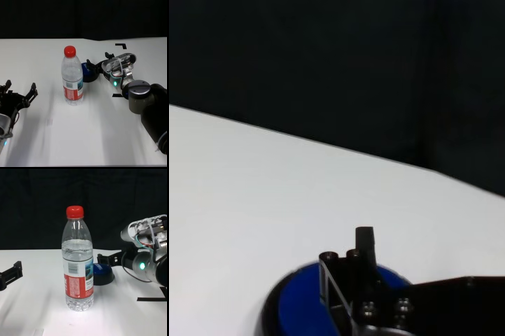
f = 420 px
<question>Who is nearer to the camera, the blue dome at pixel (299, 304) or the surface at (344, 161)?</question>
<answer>the blue dome at pixel (299, 304)</answer>
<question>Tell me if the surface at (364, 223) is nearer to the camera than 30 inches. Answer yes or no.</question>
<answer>yes</answer>
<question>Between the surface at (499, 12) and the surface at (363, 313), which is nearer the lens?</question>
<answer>the surface at (363, 313)</answer>
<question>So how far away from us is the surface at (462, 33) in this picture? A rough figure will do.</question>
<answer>14 inches</answer>
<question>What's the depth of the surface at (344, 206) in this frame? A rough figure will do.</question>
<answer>13 inches</answer>
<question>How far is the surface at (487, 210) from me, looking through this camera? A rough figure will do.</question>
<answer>14 inches</answer>
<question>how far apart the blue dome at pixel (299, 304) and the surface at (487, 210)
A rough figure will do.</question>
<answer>9 inches</answer>
